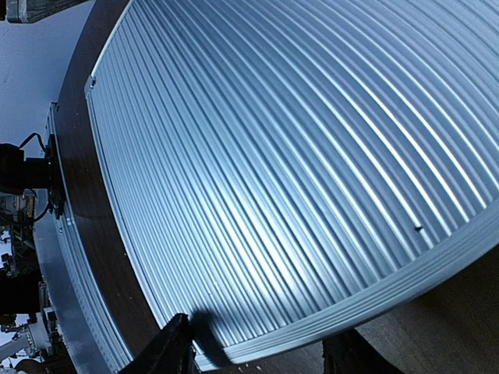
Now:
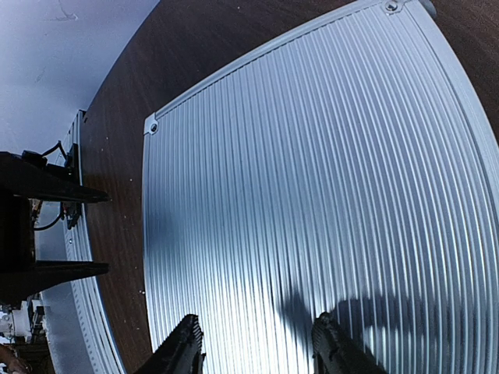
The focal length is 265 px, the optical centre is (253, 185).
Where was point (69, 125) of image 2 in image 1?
[45, 120]
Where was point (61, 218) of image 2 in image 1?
[50, 210]
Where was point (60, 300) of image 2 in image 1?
[65, 297]
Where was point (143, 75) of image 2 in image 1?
[102, 42]
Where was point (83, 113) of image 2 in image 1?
[55, 104]
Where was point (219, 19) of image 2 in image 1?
out of view
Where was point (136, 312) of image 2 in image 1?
[126, 279]
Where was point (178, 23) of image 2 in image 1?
out of view
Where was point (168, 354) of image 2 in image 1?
on the gripper
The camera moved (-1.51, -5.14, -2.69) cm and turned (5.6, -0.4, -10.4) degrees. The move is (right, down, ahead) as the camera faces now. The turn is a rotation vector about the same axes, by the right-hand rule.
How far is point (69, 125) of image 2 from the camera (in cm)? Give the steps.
In image 1: (45, 120)
Lens distortion: too large to triangulate
Estimated depth ≈ 58.9 cm
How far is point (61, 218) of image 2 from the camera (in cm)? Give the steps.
In image 1: (50, 210)
Lens distortion: too large to triangulate
Estimated depth ≈ 49.2 cm
